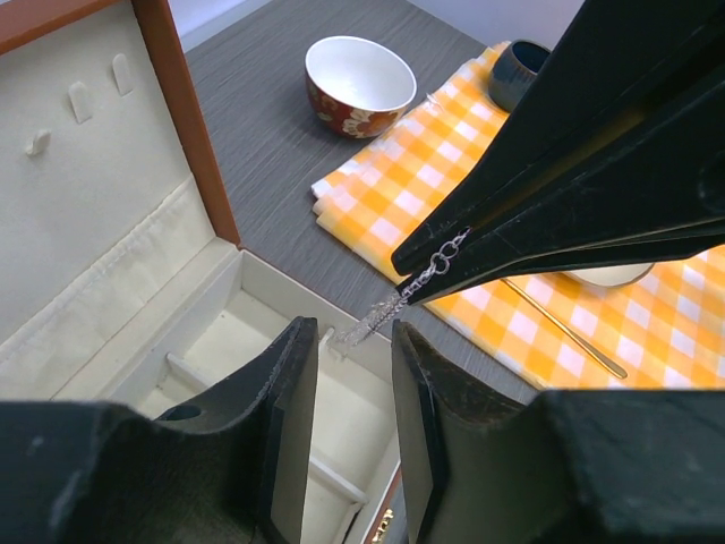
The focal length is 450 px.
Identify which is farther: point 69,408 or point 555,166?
point 555,166

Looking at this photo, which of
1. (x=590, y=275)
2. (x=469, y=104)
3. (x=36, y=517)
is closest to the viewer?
(x=36, y=517)

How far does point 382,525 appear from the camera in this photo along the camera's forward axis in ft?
0.83

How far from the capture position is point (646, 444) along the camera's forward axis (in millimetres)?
32

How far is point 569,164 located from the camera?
0.08m

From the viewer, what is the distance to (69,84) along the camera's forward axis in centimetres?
18.4

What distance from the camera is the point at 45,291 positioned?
21.3 cm

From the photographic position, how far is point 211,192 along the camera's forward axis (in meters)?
0.28

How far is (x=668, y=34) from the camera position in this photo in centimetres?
6.3

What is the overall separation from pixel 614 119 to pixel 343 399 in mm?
294

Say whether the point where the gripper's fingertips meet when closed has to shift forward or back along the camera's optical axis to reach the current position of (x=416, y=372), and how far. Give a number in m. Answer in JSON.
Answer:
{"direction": "back", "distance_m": 0.053}

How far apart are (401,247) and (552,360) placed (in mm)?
336

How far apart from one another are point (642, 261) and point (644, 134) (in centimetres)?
5.3

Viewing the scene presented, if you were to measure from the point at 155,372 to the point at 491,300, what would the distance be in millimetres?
288

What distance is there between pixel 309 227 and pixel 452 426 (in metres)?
0.36

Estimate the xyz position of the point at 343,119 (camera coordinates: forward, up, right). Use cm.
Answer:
(43.7, 15.2, -1.9)

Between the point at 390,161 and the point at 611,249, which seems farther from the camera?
the point at 390,161

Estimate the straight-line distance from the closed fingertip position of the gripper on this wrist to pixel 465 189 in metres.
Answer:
0.07

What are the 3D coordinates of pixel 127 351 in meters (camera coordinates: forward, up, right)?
(0.261, -0.046, -0.140)

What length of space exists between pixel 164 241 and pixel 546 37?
63.6 cm

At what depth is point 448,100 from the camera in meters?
0.56

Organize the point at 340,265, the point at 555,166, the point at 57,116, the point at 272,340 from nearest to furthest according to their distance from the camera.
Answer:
the point at 555,166 → the point at 57,116 → the point at 272,340 → the point at 340,265

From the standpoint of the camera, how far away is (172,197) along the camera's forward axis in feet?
0.87

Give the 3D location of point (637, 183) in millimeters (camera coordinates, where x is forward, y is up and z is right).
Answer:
(71, 15, 44)

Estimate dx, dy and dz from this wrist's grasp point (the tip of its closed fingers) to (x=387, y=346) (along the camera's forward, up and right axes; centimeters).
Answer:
(16.5, -3.2, 2.1)

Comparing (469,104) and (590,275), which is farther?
(469,104)

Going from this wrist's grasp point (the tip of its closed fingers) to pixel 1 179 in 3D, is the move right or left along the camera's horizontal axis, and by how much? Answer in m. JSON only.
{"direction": "left", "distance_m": 0.141}
